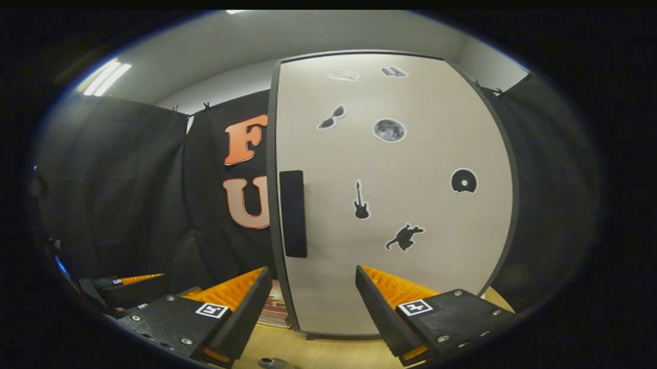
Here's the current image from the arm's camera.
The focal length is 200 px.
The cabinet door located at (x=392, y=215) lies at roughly 24.7 cm from the camera.
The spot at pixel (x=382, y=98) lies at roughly 25.8 cm from the camera.
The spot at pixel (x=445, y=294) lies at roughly 6.9 cm from the camera.
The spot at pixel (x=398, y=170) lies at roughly 24.9 cm from the camera.
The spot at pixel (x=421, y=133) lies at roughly 24.3 cm from the camera.
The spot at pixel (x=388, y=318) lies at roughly 6.7 cm from the camera.
